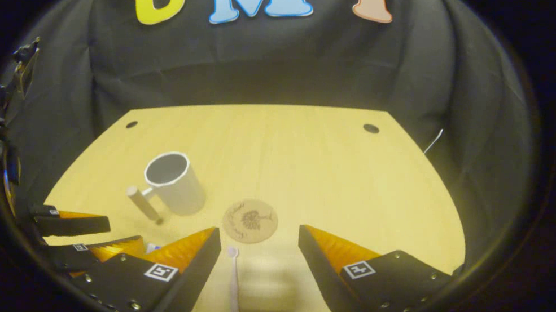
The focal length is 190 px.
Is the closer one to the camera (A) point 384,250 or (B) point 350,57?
(A) point 384,250

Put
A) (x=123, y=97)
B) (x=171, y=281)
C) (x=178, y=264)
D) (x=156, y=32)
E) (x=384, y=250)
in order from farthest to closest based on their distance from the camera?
(x=123, y=97) → (x=156, y=32) → (x=384, y=250) → (x=178, y=264) → (x=171, y=281)

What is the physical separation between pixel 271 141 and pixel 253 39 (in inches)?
14.76

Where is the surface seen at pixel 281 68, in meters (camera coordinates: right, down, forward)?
(0.019, -0.320, 0.540)

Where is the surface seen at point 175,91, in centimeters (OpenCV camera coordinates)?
(-41.8, -31.2, 64.7)

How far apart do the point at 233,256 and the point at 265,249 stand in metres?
0.048

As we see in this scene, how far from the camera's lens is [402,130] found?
48.8 centimetres

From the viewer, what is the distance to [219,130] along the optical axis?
1.646ft

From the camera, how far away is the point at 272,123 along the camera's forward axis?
53.6cm

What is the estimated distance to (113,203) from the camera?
26.7 cm

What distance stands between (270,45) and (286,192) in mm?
489

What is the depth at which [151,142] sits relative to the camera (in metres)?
0.462

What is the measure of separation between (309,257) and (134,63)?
967 mm

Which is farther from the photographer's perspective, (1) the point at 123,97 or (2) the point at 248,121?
(1) the point at 123,97

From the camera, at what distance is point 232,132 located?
1.621ft

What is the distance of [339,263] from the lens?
86 mm

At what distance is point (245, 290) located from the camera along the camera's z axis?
181 millimetres

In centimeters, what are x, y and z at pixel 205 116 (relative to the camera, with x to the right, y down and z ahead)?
(-23.9, -15.3, 58.0)

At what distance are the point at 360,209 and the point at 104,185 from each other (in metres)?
0.581

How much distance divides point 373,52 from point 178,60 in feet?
2.266

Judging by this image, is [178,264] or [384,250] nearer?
[178,264]

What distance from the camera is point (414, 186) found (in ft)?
1.025

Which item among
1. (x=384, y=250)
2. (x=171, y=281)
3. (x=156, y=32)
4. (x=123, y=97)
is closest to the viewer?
(x=171, y=281)
